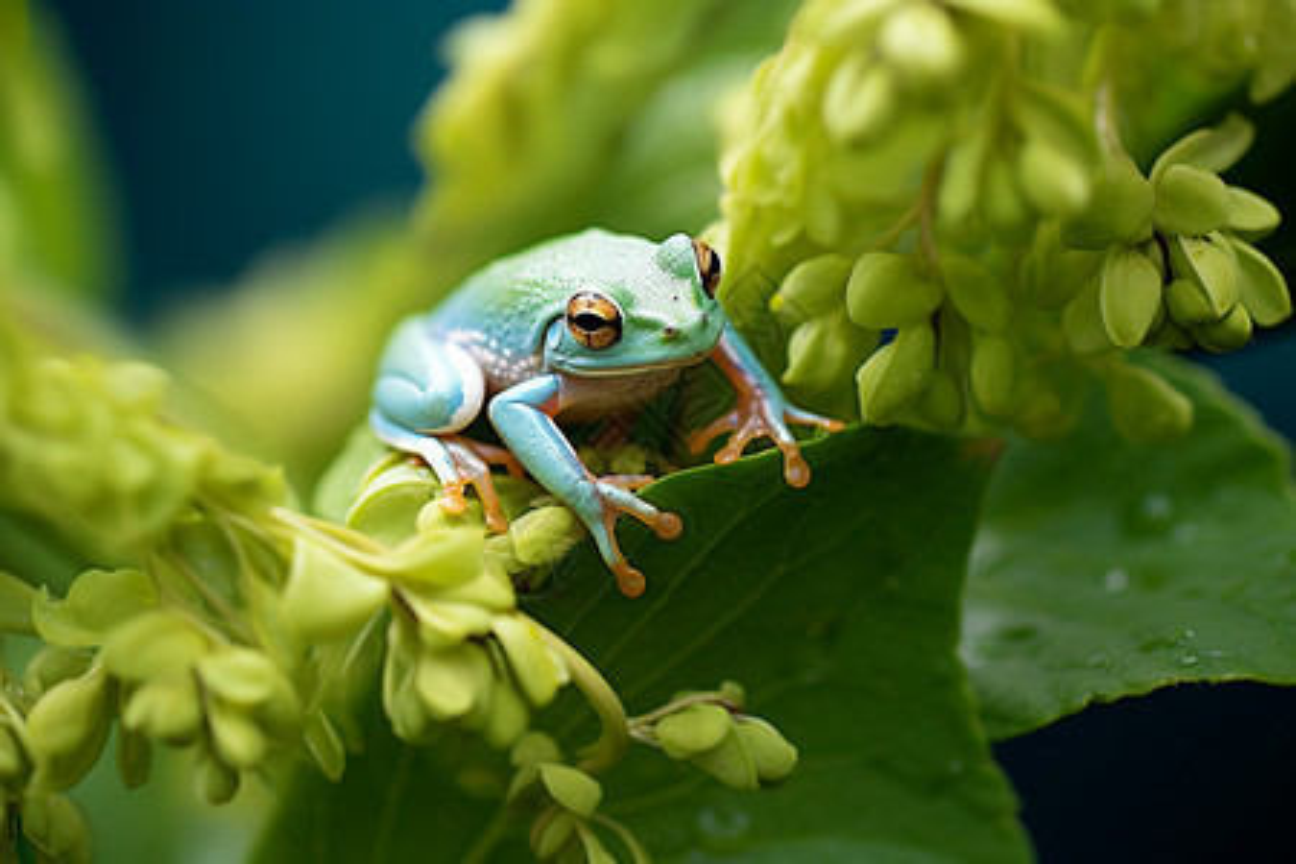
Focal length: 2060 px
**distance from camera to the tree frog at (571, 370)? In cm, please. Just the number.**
18.8

